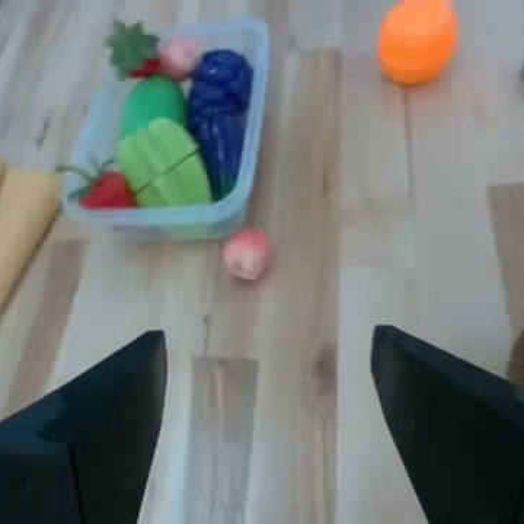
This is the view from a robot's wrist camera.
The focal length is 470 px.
Listing the small pink fruit at pixel 249,249 and the orange at pixel 419,24 by position from left to right, someone accidentally reversed the order. Which ended up last, the orange at pixel 419,24 or the small pink fruit at pixel 249,249? Answer: the small pink fruit
Reading the objects left to right like words in a sentence, does the small pink fruit at pixel 249,249 come before or after the orange at pixel 419,24? Answer: before
